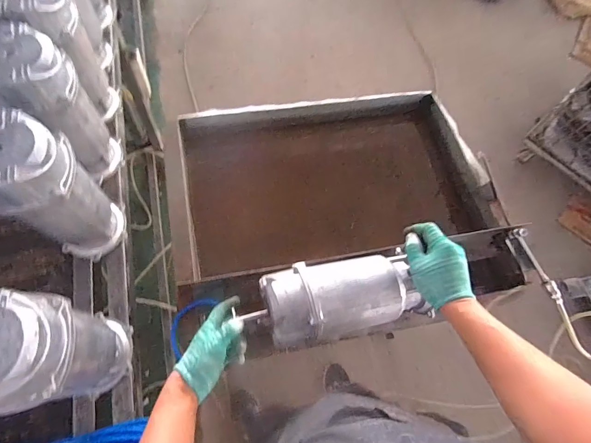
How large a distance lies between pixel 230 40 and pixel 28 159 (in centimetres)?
206.8

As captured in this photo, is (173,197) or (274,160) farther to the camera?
(274,160)

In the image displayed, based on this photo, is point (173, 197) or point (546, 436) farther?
point (173, 197)

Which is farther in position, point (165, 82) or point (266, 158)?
point (165, 82)

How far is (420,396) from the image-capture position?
1401 millimetres

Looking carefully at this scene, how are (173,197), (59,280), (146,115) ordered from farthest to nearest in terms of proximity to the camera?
(146,115) > (173,197) > (59,280)

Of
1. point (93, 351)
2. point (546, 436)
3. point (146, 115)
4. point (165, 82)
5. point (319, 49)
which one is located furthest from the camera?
point (319, 49)

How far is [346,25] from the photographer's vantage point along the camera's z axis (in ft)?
7.831

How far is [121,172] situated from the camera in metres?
0.753

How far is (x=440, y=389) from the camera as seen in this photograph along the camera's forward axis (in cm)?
137.2

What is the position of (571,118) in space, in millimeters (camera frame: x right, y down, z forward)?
(1311, -494, 1740)

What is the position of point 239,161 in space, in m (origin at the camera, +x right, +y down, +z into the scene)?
(-0.156, -0.166, 0.913)

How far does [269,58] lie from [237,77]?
0.271 meters

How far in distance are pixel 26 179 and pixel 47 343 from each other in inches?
8.49

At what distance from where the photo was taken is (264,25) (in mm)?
2297

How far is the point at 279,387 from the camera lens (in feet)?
4.617

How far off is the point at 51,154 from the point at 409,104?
87.3cm

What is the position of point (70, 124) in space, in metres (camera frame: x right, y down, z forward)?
(-0.400, -0.172, 0.564)

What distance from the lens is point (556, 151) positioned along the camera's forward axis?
1.855 m

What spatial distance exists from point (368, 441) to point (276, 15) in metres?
2.616

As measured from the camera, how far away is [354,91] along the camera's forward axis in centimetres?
205.4

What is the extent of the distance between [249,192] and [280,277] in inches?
16.05

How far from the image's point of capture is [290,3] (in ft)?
8.013
